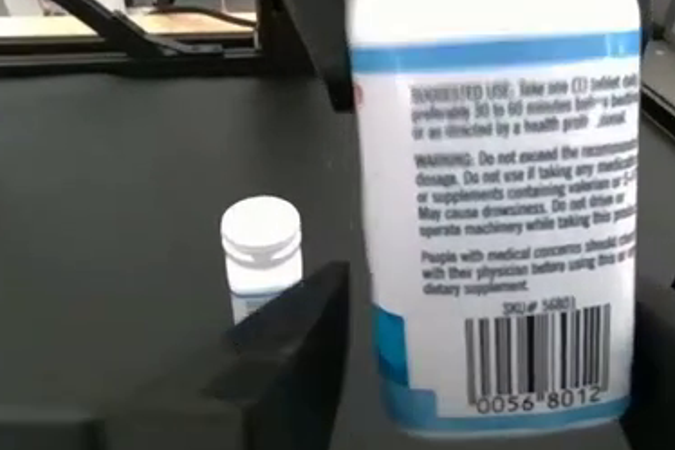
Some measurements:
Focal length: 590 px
Based on the hand-eye camera, up or down to aim at the blue-banded label near [499, 215]?
A) down B) up
B
